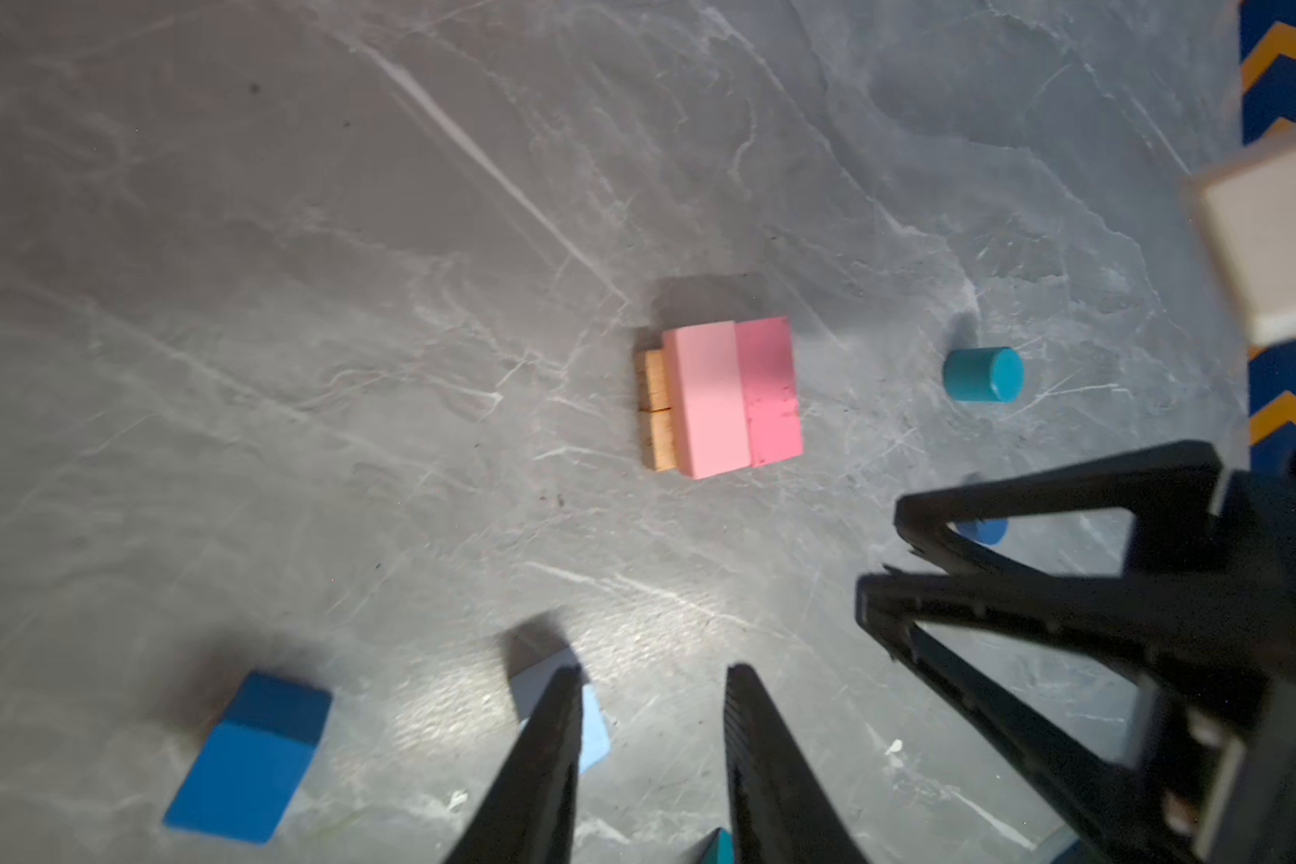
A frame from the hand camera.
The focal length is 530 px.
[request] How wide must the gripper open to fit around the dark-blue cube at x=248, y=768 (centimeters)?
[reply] About 3.0 centimeters
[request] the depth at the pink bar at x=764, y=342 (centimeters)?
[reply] About 23.4 centimeters
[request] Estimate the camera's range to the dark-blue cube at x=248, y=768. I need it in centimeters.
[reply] About 16.0 centimeters
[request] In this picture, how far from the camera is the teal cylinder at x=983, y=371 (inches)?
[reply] About 11.8 inches
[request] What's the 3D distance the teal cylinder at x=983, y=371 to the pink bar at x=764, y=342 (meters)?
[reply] About 0.153 meters
